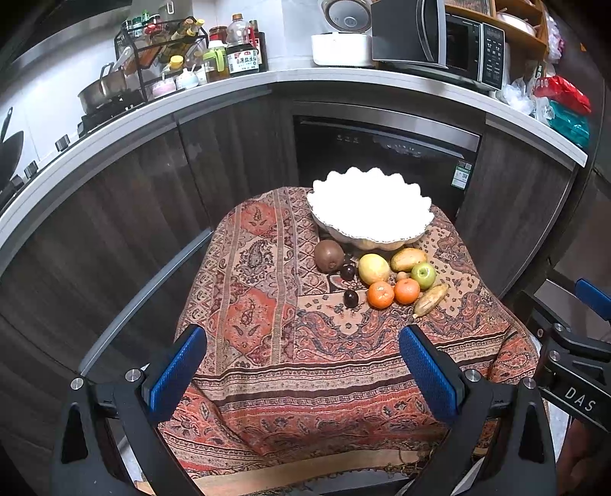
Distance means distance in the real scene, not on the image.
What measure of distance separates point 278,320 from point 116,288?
409 mm

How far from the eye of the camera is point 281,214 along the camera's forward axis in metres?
0.583

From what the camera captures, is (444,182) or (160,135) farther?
(444,182)

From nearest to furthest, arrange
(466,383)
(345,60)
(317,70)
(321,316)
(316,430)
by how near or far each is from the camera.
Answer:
1. (466,383)
2. (316,430)
3. (321,316)
4. (317,70)
5. (345,60)

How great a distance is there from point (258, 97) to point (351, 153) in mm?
350

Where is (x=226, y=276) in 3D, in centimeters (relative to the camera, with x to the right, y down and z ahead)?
(-15.2, 3.3, 45.4)

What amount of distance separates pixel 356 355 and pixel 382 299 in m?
0.099

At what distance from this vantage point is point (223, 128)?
1.782 feet

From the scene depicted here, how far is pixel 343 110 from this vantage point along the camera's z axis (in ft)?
1.957

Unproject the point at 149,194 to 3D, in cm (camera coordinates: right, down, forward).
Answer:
(-35.0, -14.8, 44.2)

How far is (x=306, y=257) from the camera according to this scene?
47.8 cm

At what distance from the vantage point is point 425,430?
9.59 inches

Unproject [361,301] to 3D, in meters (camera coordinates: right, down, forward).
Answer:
(0.103, 0.073, 0.396)

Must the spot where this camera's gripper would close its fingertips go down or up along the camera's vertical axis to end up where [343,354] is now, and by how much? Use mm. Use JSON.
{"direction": "down", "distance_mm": 109}

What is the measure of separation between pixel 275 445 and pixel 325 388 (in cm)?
11.7

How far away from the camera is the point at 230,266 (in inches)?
18.60

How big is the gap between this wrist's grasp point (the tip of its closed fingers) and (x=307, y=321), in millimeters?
255

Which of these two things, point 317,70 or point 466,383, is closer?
point 466,383

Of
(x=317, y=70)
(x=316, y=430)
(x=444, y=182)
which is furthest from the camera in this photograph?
(x=444, y=182)

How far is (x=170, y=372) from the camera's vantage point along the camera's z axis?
0.232 ft

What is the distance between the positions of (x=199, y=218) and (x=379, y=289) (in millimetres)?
505

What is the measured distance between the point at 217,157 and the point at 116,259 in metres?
0.376

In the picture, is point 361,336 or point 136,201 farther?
point 136,201

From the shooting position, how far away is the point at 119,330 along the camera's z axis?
0.455 m

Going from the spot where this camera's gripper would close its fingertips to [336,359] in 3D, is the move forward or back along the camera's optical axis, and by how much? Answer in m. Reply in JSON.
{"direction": "forward", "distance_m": 0.197}

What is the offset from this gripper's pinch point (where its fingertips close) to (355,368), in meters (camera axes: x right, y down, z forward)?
(0.078, 0.126, 0.183)

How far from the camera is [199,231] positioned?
0.628 m
